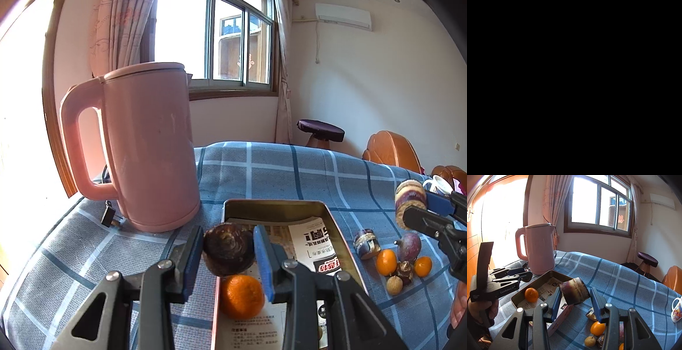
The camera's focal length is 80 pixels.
Looking at pixel (569, 257) and pixel (552, 284), the one further back is pixel (569, 257).
The z-distance from the camera to pixel (563, 229) is 1.04 m.
Measured in 3D, the distance from pixel (630, 250) to pixel (569, 257) is 2.16 m.
